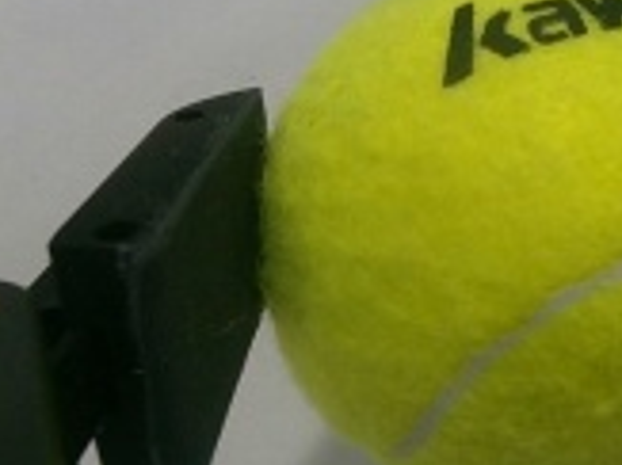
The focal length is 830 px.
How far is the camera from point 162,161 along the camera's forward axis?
0.288 ft

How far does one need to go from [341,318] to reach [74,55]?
15.1cm

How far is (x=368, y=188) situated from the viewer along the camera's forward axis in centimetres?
6.9

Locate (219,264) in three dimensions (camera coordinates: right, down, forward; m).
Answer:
(-0.009, 0.003, 0.087)

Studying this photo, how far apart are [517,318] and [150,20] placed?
0.165 meters

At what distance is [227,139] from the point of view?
91mm

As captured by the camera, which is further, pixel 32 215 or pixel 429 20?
pixel 32 215

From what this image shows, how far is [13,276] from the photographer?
18.1 cm

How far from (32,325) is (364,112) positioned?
0.110 feet

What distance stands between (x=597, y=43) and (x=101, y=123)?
0.148 metres

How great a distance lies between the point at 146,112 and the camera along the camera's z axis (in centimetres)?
19.7

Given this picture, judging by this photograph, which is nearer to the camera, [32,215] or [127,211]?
[127,211]

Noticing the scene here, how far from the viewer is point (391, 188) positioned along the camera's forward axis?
0.221 ft

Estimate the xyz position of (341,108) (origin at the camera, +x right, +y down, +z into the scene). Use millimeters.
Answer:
(3, -11, 73)

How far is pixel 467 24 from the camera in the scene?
0.227 feet

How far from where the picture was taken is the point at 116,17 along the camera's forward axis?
209mm

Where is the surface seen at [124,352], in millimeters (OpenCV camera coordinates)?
(-16, 10, 76)

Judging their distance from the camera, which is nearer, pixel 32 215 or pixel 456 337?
pixel 456 337

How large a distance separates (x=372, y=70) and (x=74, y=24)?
0.501 ft

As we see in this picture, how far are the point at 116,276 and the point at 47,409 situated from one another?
12 millimetres

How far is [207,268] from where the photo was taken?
0.084 metres
